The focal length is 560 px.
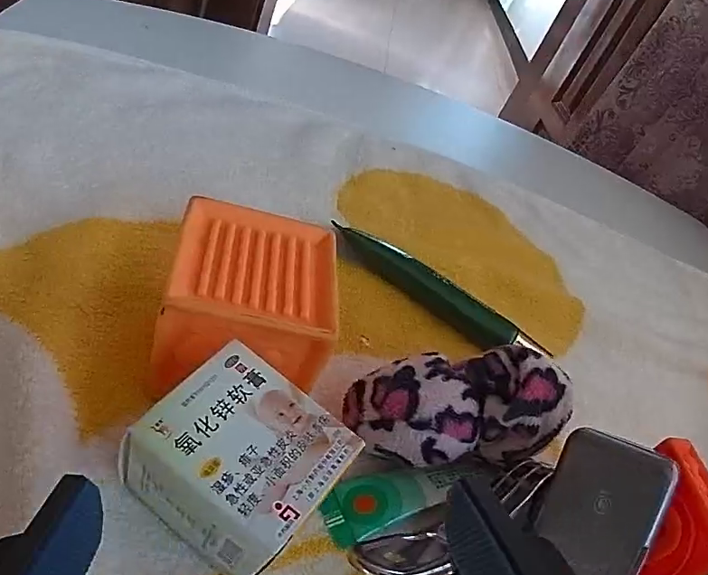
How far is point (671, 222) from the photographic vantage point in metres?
0.524

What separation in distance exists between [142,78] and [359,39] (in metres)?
2.328

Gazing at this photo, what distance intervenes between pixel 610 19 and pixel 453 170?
0.972 metres

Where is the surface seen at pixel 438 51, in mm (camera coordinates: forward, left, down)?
(2671, -464, -1209)

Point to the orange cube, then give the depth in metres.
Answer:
(246, 295), 0.166 metres

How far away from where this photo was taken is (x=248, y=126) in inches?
12.84

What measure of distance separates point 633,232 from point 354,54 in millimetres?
2056

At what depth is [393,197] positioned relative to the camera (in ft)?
1.075

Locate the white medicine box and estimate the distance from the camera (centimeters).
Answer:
(237, 466), 13.3 centimeters

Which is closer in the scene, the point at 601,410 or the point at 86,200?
the point at 86,200

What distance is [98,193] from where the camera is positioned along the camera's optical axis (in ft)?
0.789

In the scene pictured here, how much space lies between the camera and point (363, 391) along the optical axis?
193 mm

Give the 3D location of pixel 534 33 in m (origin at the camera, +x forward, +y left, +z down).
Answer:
(3.049, -1.145, -1.553)

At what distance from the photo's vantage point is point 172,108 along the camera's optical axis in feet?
1.024

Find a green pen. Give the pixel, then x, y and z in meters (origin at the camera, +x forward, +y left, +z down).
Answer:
(436,286), at (0.264, -0.039, -0.001)

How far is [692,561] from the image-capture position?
152 mm

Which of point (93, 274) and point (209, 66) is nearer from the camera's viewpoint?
point (93, 274)

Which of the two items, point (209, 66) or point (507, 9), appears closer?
point (209, 66)

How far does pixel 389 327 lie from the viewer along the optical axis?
0.251 m

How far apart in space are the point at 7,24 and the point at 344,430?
40.9 cm
